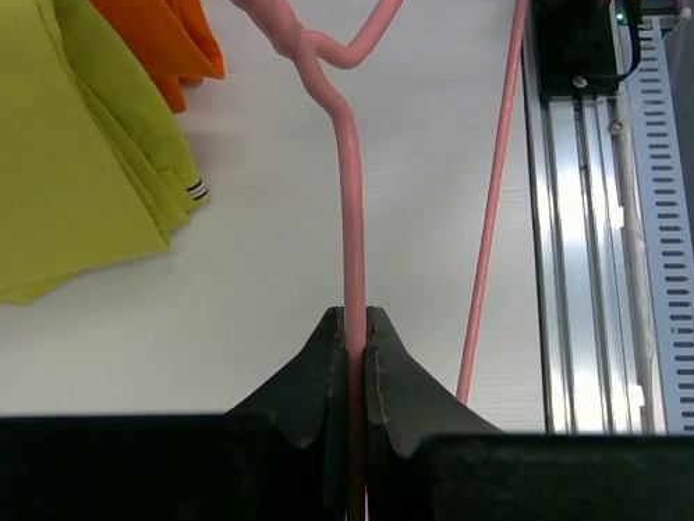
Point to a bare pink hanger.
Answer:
[350,197]

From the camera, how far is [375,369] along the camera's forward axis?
0.323 ft

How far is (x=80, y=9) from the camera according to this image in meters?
0.269

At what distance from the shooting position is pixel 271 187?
1.637 ft

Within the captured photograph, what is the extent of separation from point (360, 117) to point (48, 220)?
0.906 feet

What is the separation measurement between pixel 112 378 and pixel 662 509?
0.503m

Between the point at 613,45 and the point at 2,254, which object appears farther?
the point at 613,45

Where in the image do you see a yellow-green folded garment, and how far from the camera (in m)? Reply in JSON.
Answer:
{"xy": [11, 155], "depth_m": 0.309}

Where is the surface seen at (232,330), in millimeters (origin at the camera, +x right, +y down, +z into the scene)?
(-100, 61, 474)

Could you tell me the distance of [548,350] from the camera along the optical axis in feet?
1.479

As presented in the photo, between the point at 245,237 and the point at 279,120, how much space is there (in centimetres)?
11.7

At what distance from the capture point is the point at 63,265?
43.6cm

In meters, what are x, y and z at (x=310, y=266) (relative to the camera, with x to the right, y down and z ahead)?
(-0.032, 0.005, 0.481)

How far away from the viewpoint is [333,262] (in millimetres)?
480

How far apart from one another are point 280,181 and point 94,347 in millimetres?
221

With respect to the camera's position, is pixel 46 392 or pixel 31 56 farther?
pixel 46 392

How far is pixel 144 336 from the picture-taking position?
0.479 meters

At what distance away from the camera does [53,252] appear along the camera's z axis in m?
0.414

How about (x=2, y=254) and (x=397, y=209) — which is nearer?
(x=2, y=254)
